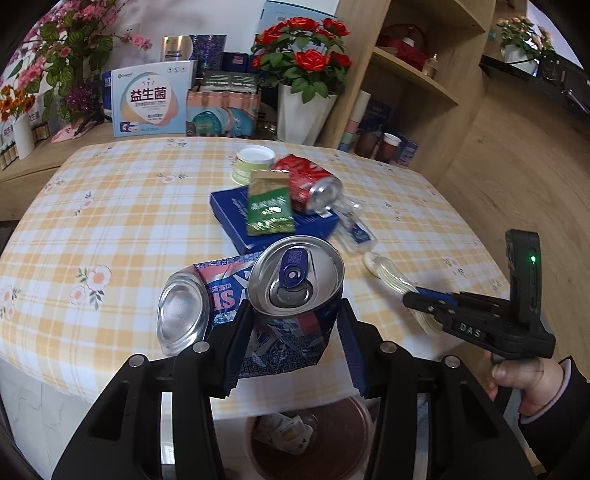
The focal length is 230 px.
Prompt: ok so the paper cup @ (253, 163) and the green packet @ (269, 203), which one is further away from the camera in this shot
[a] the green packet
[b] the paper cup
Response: [b] the paper cup

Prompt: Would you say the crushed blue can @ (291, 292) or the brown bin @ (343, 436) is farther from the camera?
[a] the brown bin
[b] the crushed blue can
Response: [a] the brown bin

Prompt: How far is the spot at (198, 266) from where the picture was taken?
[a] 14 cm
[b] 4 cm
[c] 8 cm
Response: [a] 14 cm

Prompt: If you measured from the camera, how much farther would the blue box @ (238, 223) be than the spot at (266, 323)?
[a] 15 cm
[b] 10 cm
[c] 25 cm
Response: [a] 15 cm

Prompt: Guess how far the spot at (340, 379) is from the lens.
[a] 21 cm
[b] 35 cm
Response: [a] 21 cm

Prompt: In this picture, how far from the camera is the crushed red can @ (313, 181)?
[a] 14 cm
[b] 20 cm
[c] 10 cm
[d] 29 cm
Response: [d] 29 cm

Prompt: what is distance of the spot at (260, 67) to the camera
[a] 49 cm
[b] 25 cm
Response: [a] 49 cm

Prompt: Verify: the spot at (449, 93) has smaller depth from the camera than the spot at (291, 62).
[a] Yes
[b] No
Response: [b] No

